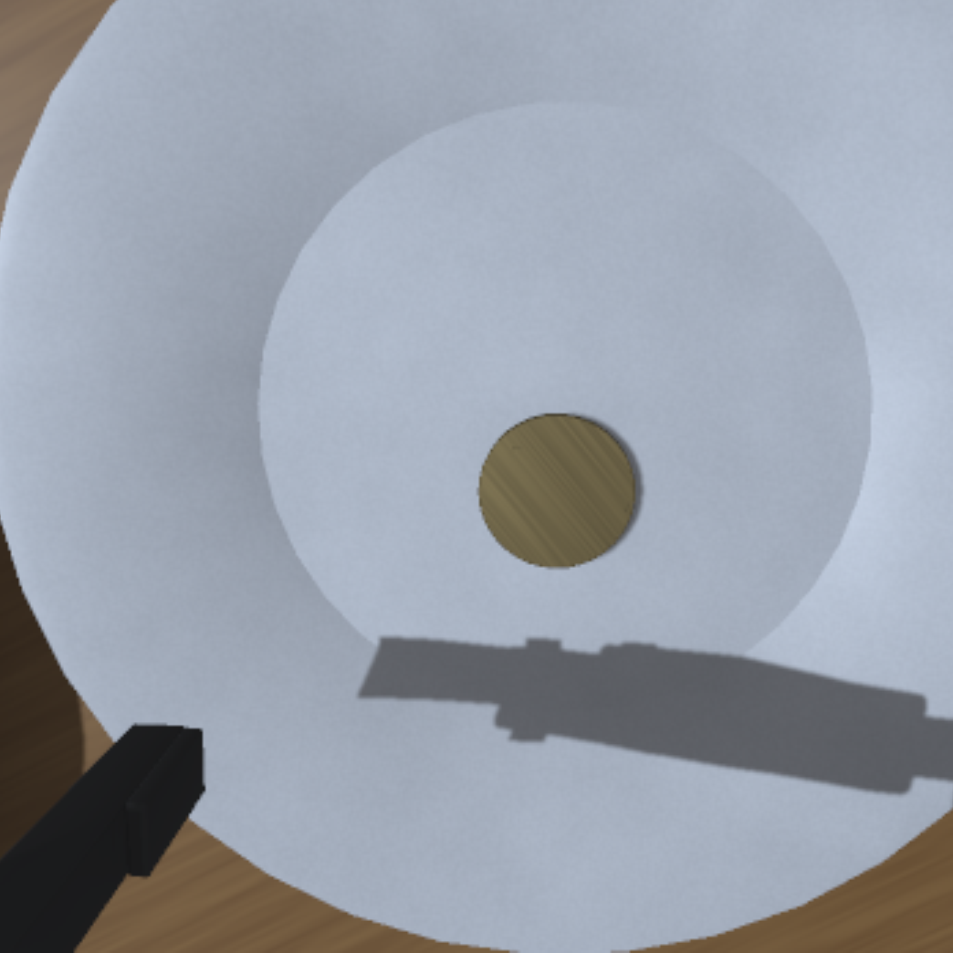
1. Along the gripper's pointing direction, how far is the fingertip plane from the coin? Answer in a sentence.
The fingertips would draw level with the coin after a forward move of 34 mm.
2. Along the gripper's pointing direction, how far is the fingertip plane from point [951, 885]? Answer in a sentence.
The fingertips would draw level with point [951, 885] after a forward move of 37 mm.
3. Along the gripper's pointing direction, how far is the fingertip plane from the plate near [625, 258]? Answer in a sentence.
The fingertips would draw level with the plate near [625, 258] after a forward move of 38 mm.
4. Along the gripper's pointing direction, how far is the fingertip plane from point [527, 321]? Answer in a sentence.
The fingertips would draw level with point [527, 321] after a forward move of 38 mm.
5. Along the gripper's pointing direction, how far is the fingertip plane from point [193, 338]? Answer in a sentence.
The fingertips would draw level with point [193, 338] after a forward move of 33 mm.
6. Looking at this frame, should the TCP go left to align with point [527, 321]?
yes
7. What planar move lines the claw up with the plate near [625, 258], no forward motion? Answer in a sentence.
In its own frame, the gripper should go toward the plate near [625, 258] by 2 mm right and 65 mm up.
